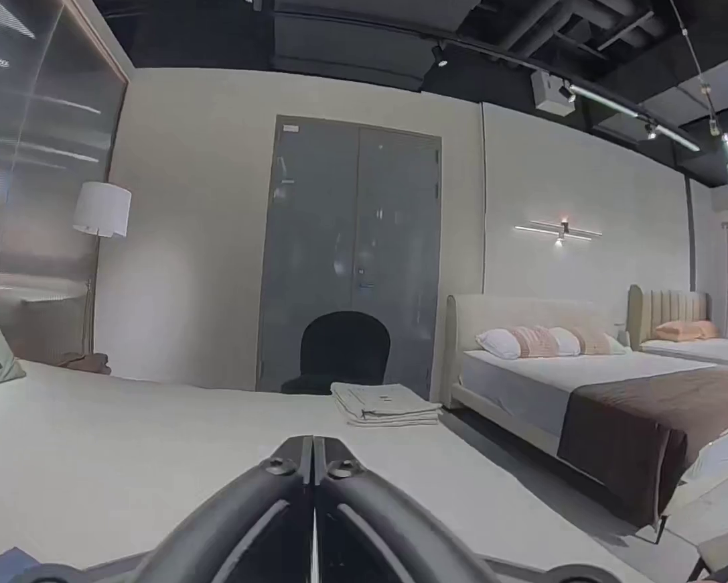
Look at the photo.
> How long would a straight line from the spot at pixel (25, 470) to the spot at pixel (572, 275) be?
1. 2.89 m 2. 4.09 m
2.
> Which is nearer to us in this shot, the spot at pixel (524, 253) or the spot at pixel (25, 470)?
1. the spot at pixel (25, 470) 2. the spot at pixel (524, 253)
1.
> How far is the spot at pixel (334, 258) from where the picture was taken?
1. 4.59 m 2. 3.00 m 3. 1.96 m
2.
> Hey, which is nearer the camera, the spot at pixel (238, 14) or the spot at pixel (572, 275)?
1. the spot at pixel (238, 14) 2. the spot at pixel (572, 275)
1.
